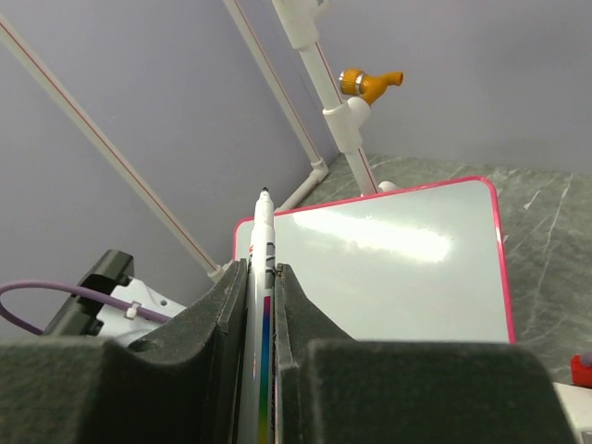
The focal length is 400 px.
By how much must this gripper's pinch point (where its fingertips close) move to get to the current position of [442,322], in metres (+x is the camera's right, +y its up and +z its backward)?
(0.186, -0.101, -0.335)

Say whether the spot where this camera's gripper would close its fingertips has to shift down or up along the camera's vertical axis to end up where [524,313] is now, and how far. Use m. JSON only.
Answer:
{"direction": "down", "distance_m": 0.105}

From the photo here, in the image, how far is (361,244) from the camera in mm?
565

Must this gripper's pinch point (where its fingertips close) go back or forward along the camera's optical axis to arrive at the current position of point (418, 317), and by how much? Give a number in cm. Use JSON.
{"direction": "forward", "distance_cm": 35.2}

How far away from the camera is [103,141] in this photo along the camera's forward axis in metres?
0.673

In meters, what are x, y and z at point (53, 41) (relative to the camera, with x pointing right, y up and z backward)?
(-0.400, 0.298, -0.635)

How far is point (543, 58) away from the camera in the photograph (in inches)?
23.34

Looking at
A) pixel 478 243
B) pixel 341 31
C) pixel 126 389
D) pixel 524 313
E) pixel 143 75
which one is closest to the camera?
pixel 126 389

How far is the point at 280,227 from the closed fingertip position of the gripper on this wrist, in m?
0.503

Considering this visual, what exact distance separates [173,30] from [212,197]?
34.9cm

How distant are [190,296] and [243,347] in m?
0.849

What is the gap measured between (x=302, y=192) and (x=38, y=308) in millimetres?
612

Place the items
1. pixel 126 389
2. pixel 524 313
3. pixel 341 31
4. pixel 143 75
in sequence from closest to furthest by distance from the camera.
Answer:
pixel 126 389, pixel 524 313, pixel 143 75, pixel 341 31

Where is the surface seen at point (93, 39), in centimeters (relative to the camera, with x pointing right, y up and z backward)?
(-35.2, 31.7, -67.5)

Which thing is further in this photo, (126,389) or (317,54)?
(317,54)

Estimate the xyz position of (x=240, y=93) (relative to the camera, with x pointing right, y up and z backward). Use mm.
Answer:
(-123, 283, -881)

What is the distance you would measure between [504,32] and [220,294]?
66.5 cm

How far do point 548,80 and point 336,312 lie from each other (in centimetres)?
46.7

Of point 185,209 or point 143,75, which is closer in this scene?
point 143,75

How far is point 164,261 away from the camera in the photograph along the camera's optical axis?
855 millimetres

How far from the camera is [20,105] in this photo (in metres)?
0.623

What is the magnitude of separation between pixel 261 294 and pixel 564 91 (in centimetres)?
66.7

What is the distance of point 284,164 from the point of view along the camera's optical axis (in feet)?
3.296

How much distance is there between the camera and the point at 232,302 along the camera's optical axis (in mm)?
102

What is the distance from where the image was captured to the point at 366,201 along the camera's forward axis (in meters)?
0.574

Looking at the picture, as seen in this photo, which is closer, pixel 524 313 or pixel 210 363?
pixel 210 363

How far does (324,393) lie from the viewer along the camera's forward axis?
0.106ft
